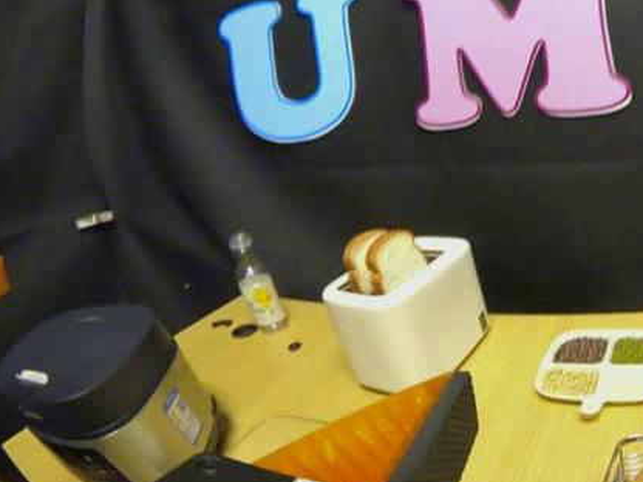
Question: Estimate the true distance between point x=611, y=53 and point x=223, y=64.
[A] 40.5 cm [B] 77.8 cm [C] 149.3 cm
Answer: [B] 77.8 cm

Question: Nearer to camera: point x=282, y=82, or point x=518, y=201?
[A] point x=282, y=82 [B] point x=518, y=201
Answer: [B] point x=518, y=201

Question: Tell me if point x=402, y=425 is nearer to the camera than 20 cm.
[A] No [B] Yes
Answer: [B] Yes

